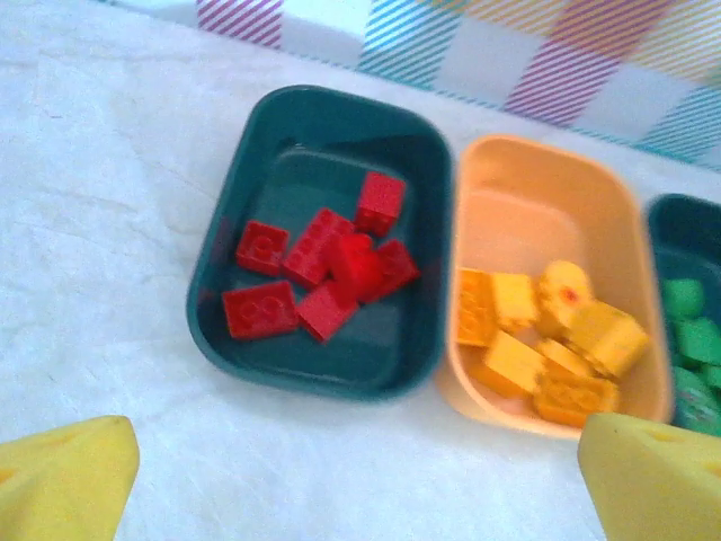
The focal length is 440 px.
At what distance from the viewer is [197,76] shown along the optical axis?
1.415ft

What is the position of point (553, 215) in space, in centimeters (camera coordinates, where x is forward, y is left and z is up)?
(43.7, -19.8, 5.6)

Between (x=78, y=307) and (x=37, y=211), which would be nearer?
(x=78, y=307)

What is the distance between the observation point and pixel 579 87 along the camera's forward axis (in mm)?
475

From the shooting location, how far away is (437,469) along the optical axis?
1.033ft

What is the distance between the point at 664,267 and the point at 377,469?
0.350 meters

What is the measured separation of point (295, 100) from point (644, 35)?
1.120 ft

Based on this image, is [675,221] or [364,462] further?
[675,221]

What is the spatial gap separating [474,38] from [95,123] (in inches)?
14.55

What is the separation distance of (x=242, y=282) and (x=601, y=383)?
0.908 ft

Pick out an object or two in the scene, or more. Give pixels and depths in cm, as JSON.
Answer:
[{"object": "orange-yellow tub", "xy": [530, 214], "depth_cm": 43.3}]

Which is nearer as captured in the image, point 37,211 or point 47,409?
point 47,409

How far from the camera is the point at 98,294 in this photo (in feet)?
1.052

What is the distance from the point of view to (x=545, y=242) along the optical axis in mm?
422

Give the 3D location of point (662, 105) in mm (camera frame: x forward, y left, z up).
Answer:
(479, -339, 183)

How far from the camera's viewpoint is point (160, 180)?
373mm

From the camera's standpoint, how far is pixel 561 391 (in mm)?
326

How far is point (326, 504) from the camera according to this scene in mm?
291
